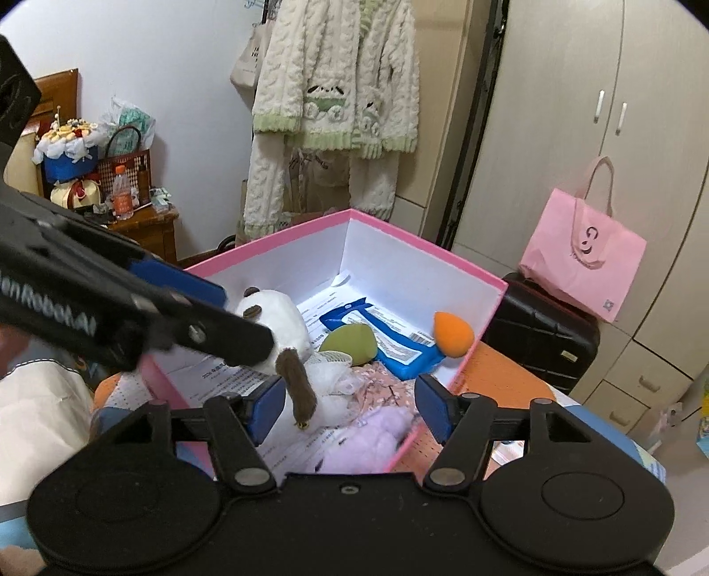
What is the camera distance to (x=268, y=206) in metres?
0.938

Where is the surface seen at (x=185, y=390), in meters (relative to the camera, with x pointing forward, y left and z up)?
(0.258, 0.143, -0.072)

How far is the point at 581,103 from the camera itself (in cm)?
60.6

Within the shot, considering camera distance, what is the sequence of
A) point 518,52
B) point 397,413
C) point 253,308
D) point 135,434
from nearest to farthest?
point 135,434 < point 397,413 < point 253,308 < point 518,52

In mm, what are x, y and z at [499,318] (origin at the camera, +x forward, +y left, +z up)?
(820, -403, -29)

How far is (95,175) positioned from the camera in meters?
0.804

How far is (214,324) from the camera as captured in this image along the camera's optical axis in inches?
4.19

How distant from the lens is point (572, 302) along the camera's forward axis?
74.0 centimetres

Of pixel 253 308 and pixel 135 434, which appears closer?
pixel 135 434

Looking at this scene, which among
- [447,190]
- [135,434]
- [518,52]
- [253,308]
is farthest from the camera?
[447,190]

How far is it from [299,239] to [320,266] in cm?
6.5

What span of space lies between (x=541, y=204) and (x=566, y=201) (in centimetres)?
9.9

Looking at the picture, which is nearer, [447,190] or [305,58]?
[305,58]

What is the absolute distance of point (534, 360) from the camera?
30.76 inches

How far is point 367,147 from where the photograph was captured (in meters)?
0.958

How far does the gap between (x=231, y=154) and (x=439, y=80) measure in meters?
0.937

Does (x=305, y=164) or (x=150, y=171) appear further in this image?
(x=305, y=164)

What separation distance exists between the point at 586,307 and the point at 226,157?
4.848ft

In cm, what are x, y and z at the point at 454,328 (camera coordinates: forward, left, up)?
(32.6, -10.8, -2.1)

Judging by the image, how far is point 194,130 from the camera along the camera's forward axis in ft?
3.672

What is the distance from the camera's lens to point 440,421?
0.105 meters

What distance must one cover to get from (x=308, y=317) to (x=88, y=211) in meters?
0.951

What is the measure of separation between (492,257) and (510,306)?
0.248 meters
